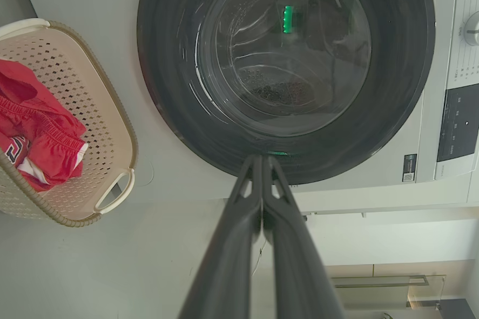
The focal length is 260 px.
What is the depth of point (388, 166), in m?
0.52
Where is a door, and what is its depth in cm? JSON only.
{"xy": [281, 54], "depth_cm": 48.3}
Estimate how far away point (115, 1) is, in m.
0.43
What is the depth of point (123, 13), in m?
0.43
